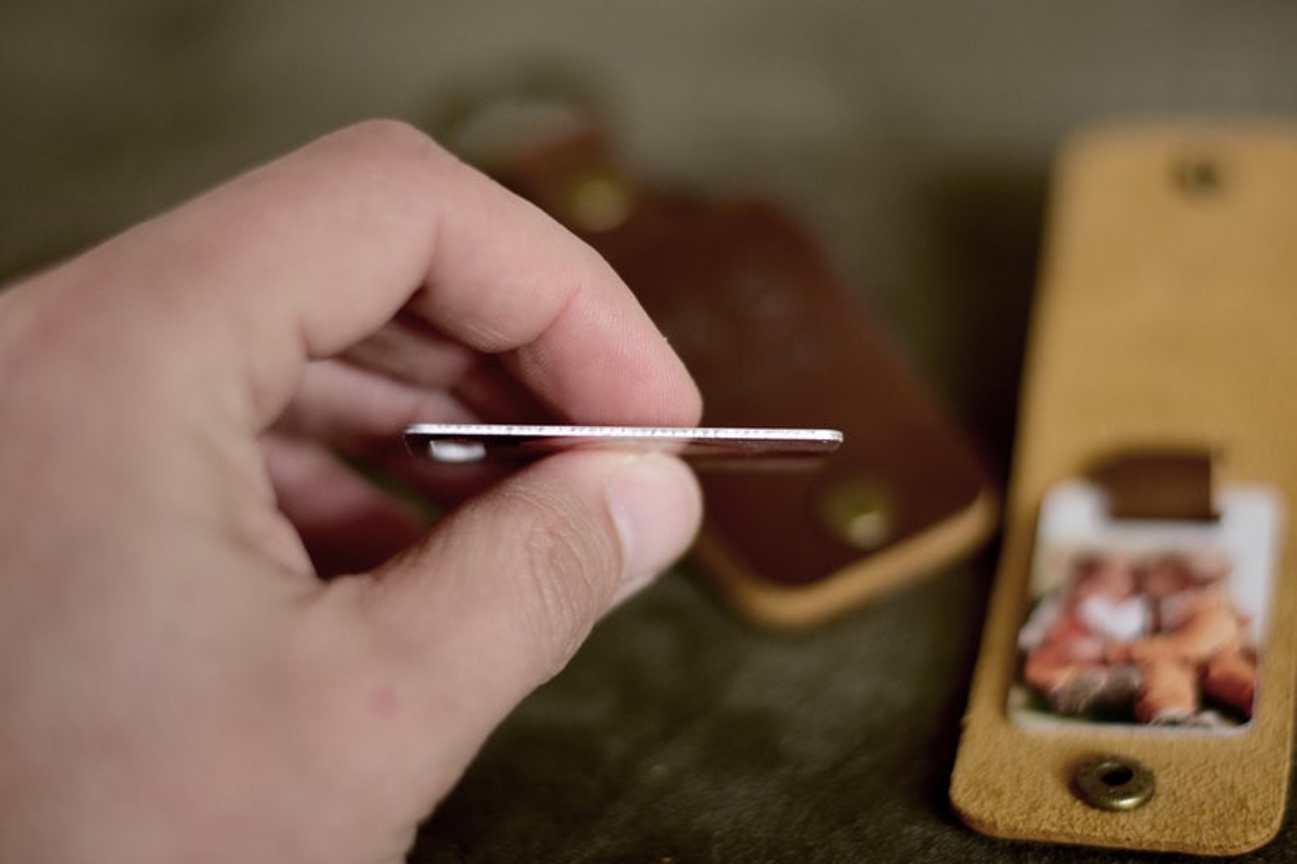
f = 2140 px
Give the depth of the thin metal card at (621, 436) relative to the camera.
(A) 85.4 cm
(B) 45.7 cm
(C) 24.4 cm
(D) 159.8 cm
C
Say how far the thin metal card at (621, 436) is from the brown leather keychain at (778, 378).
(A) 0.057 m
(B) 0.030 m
A
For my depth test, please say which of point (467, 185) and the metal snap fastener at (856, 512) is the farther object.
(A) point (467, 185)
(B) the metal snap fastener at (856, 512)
B
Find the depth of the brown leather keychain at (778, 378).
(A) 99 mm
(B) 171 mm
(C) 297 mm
C
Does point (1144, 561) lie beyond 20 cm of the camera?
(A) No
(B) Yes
B
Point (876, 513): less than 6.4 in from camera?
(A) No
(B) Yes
A
